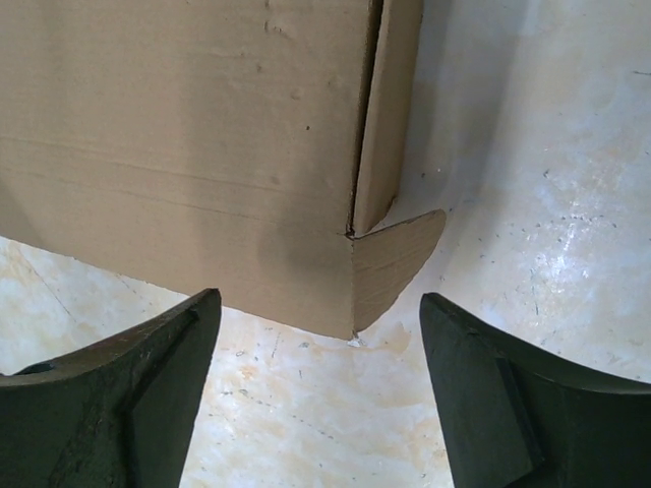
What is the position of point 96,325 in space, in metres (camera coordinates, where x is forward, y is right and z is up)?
(0.323, -0.187, -0.064)

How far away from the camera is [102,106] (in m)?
0.17

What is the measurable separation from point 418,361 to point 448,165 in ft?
0.37

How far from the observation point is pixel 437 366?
125 mm

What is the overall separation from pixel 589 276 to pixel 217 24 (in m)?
0.19

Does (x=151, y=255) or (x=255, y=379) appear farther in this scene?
(x=255, y=379)

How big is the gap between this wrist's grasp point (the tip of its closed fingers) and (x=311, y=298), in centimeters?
2.2

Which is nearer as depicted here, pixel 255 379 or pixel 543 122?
pixel 543 122

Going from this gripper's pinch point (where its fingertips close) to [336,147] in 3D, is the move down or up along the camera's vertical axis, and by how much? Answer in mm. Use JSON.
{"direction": "up", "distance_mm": 54}

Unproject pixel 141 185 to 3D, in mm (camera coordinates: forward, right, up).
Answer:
(176, -81, 27)

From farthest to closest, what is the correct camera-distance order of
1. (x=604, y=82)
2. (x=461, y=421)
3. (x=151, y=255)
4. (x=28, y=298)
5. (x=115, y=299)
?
(x=28, y=298) → (x=115, y=299) → (x=151, y=255) → (x=604, y=82) → (x=461, y=421)

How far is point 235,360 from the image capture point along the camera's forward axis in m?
0.28

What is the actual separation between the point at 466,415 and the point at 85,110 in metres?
0.19

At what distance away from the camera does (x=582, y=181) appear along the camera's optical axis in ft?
0.56

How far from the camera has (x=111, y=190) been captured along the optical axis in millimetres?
184

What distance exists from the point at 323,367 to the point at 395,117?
0.530 ft

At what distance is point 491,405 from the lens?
8.6 cm

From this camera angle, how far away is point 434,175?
0.19 m

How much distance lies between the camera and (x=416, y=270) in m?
0.20

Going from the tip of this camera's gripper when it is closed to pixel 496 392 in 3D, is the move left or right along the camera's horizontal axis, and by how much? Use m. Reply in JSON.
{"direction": "right", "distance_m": 0.040}

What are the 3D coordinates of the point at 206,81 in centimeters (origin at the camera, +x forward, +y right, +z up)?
(14.7, -4.4, 6.2)

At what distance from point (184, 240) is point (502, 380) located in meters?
0.14

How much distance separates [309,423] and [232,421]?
67 mm

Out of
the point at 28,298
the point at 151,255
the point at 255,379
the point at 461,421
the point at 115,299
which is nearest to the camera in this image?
the point at 461,421

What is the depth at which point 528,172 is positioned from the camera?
6.92 inches

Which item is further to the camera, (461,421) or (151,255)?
(151,255)

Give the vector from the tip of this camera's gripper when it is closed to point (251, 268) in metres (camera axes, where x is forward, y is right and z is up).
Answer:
(0.025, -0.028, 0.011)
